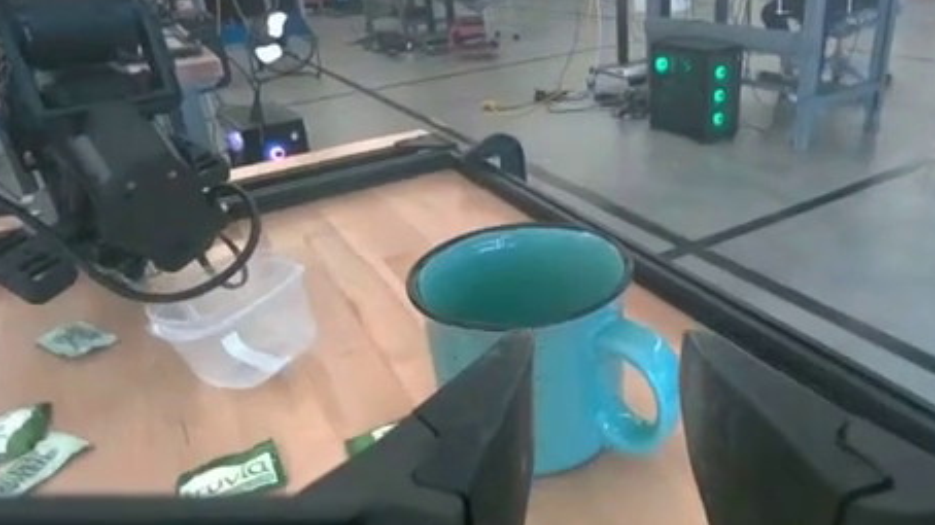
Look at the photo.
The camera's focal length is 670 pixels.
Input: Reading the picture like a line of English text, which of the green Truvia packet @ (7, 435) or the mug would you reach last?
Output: the mug
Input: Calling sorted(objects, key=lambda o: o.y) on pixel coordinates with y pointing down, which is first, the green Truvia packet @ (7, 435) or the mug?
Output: the mug
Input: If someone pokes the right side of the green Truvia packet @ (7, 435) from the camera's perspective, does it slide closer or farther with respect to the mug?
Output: farther
